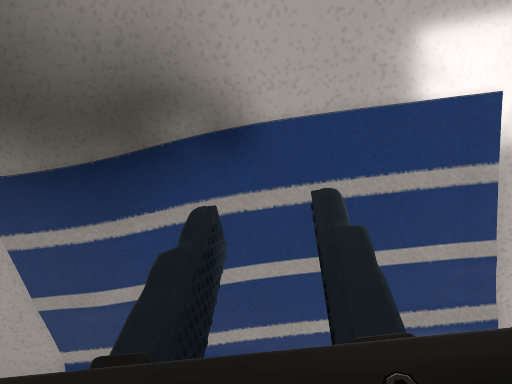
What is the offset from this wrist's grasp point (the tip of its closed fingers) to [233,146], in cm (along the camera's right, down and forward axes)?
(-1.6, -3.5, 6.4)

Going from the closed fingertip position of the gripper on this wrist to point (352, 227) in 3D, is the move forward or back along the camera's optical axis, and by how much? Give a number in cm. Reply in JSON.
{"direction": "back", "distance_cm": 3.6}

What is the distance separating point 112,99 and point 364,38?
131 millimetres

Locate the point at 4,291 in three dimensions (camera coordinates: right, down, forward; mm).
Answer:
(-170, 67, 270)

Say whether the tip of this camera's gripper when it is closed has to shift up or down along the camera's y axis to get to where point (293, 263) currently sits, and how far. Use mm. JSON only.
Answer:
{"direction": "down", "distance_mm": 33}

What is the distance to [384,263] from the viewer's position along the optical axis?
0.795 feet

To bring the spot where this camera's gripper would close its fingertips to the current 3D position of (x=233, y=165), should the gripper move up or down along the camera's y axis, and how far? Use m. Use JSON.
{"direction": "up", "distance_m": 0.025}

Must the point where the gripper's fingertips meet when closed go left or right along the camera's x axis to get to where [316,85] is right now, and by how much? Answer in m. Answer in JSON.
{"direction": "right", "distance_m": 0.026}

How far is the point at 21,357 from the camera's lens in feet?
0.972

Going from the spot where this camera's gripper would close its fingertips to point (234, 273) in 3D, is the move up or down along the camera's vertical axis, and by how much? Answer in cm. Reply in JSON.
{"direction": "down", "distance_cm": 4.0}

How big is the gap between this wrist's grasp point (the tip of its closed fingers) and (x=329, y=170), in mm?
79

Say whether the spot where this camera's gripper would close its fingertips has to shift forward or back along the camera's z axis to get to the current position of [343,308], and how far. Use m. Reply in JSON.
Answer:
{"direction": "back", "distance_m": 0.064}

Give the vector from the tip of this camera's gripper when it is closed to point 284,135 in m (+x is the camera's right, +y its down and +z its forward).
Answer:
(0.011, -0.041, 0.060)

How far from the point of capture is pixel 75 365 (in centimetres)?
29.2

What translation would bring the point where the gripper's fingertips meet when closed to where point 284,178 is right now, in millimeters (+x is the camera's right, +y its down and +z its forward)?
(12, -18, 71)

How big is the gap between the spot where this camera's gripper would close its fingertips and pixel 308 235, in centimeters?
9.0

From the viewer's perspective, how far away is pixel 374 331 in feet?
0.261

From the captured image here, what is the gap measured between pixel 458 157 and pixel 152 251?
184mm

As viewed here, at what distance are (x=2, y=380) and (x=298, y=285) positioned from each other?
7.81 inches

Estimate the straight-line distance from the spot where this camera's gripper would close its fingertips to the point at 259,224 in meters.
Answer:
0.084
